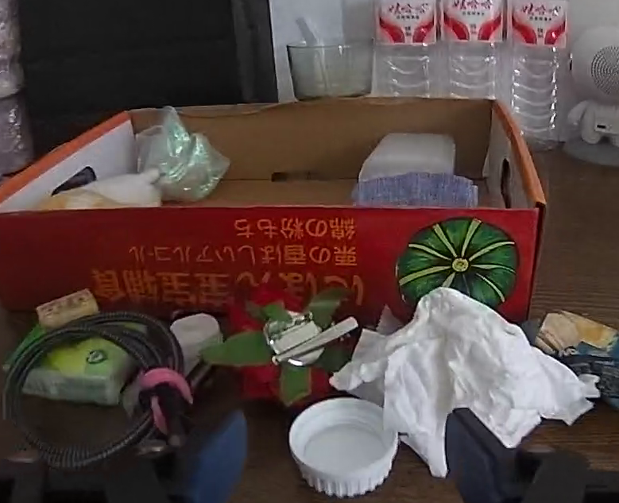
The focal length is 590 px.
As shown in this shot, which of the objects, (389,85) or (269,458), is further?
(389,85)

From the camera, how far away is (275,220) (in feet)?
0.926

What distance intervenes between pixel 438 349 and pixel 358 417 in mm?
41

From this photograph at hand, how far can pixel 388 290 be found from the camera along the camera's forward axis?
0.290 metres

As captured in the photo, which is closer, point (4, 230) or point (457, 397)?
point (457, 397)

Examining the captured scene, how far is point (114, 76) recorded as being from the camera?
21.68 inches

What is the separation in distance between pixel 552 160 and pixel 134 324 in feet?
1.355

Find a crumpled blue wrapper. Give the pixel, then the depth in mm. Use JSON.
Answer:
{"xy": [615, 352], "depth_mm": 235}

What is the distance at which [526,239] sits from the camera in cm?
26.3

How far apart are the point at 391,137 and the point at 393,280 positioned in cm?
21.0

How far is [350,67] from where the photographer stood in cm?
55.2

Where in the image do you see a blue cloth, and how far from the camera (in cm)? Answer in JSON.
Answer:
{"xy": [412, 177], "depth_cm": 40.0}

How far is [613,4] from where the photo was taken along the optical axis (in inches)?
20.11

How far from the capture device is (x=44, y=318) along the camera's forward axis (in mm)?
288

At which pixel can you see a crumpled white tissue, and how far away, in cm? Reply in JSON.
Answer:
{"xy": [464, 367], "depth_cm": 21.7}

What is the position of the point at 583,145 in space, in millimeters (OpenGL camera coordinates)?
(268, 108, -533)

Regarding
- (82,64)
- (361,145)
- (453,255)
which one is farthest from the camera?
(82,64)

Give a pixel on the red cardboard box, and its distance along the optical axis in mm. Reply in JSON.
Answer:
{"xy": [264, 255], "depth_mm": 293}

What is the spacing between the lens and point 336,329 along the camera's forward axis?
0.845 ft

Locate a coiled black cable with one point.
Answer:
(81, 384)

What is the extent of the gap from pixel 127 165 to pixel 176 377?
0.316 metres

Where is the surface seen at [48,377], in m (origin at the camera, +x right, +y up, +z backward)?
(-0.129, -0.061, -0.267)

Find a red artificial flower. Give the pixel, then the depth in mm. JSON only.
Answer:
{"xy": [277, 352], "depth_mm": 246}
